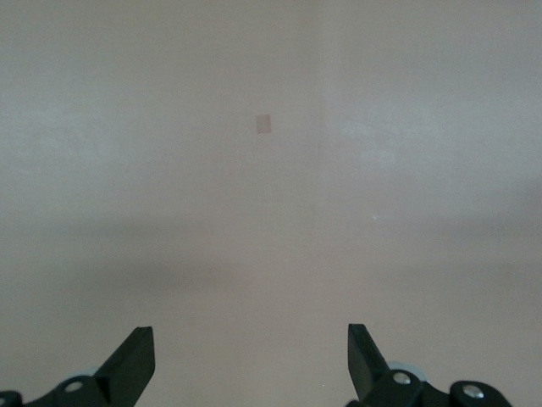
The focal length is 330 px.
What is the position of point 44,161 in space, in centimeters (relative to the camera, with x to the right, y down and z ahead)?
(-37.3, -7.4, 52.9)

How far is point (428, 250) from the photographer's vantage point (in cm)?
57.0

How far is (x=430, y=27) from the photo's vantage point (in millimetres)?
528

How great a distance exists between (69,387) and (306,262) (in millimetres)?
480

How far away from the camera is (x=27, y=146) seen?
20.69 inches

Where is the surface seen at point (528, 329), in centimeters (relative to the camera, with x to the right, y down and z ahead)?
(46.6, 22.3, 59.4)

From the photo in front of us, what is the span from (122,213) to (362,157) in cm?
41.0

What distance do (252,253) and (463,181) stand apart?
0.381 meters

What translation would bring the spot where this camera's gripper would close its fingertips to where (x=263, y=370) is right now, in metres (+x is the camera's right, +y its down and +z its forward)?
(-0.007, 0.229, 0.420)

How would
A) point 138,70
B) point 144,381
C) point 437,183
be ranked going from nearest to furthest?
1. point 144,381
2. point 138,70
3. point 437,183

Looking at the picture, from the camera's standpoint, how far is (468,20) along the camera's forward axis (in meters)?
0.529

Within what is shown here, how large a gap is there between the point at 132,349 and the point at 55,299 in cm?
54.1

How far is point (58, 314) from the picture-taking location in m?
0.558

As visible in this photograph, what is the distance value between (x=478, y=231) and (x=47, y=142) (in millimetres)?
742

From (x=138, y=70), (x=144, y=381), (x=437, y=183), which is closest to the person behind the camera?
(x=144, y=381)

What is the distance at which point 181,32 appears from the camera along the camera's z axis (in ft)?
1.689

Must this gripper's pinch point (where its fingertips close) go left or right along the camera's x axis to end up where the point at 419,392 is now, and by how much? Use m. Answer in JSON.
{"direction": "right", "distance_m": 0.054}

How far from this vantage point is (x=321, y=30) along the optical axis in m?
0.522

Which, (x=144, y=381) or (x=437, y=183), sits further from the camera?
(x=437, y=183)

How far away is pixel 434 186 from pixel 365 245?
0.510ft

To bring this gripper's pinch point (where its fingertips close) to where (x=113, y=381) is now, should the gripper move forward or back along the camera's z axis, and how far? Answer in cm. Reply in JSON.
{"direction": "back", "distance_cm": 4.9}

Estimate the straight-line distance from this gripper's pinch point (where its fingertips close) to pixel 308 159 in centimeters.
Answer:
41.2

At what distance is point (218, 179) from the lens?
544mm

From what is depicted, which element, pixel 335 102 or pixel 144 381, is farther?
pixel 335 102

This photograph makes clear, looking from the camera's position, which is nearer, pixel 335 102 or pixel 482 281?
pixel 335 102

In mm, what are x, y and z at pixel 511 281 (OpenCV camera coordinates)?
(425, 132, 582)

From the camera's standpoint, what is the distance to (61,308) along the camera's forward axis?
1.829 ft
